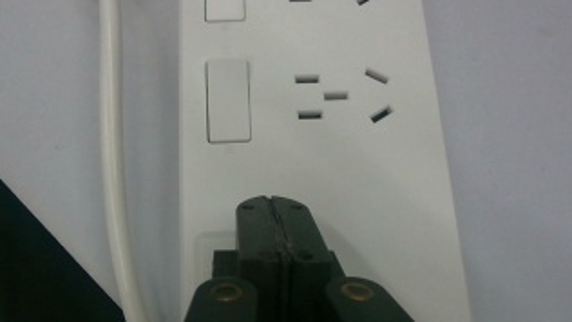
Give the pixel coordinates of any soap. I can't spot any soap.
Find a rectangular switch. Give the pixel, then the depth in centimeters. x=228, y=102, 12.9 centimetres
